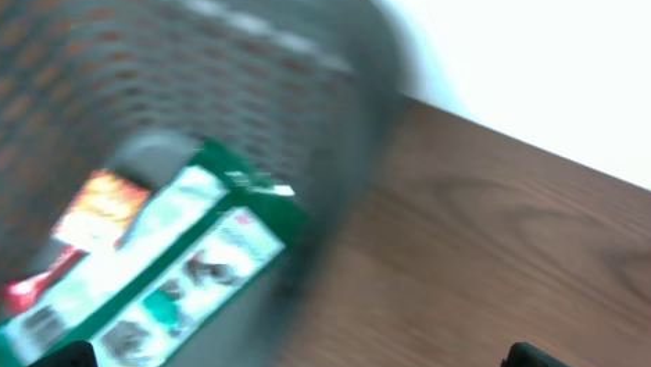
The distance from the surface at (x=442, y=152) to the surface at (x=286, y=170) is 21 centimetres.
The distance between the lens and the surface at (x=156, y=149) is 48 centimetres.
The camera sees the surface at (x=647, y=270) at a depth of 50 centimetres.
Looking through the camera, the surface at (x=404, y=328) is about 46 centimetres away.
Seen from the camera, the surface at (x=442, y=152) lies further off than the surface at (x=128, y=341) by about 15 centimetres.
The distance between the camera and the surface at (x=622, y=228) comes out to 52 centimetres.
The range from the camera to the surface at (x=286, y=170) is 44 centimetres.
